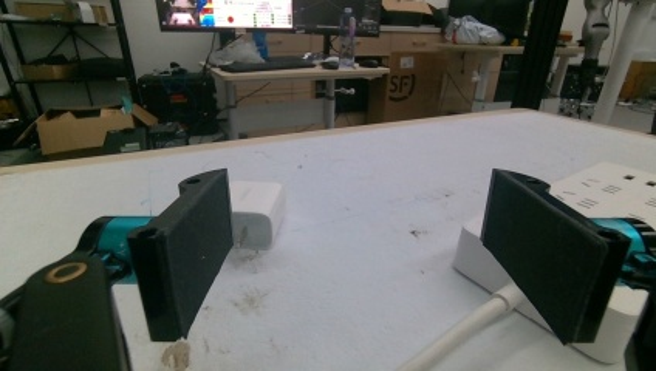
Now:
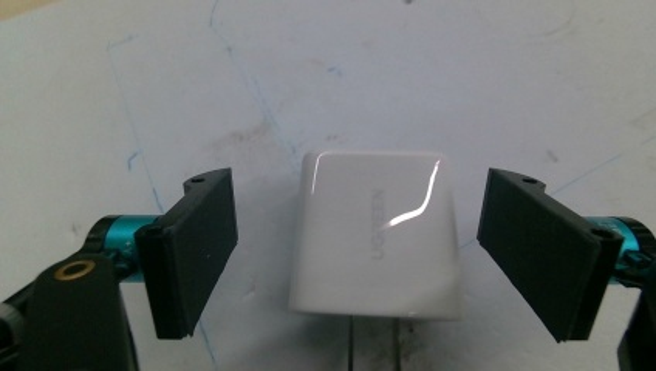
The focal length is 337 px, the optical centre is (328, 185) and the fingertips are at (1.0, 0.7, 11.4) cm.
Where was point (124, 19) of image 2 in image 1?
[161, 164]
